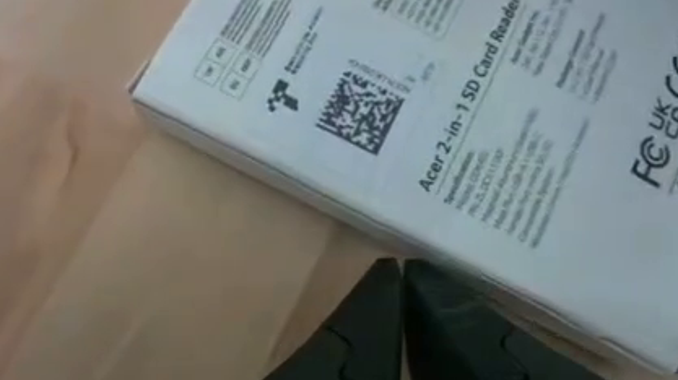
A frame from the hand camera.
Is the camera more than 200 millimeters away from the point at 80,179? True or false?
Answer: False.
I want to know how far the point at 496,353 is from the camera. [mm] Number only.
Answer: 65
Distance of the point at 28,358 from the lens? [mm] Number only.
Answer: 102
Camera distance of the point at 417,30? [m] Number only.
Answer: 0.100
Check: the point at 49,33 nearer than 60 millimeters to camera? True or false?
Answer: False.
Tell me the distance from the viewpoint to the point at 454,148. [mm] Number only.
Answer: 96
